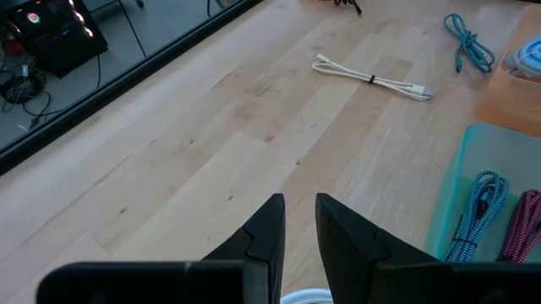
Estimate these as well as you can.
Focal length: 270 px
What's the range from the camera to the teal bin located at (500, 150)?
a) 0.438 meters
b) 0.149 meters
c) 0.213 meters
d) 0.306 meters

d) 0.306 meters

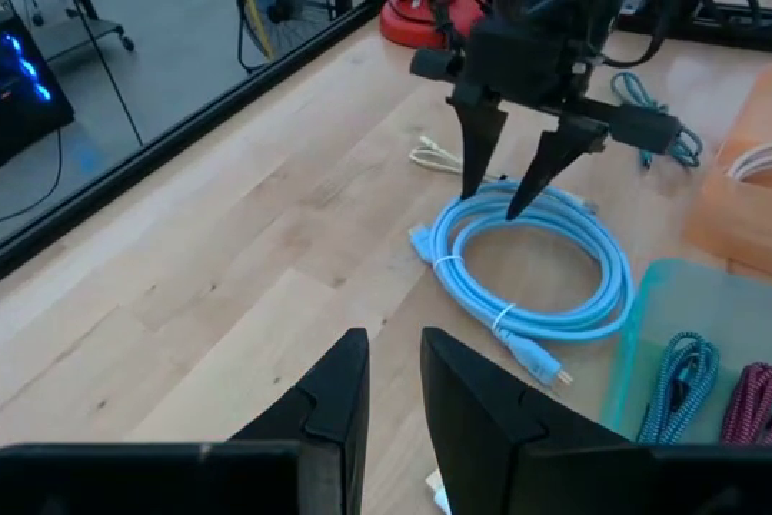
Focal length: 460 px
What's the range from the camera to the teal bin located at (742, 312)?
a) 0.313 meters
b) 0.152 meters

a) 0.313 meters

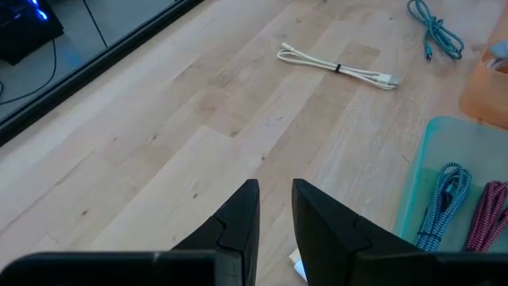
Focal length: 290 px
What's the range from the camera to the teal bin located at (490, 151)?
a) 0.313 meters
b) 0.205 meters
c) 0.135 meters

a) 0.313 meters

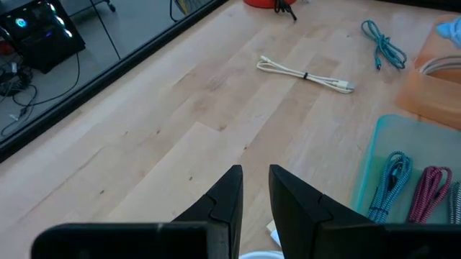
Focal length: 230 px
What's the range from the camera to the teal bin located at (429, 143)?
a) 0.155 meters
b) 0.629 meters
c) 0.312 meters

c) 0.312 meters

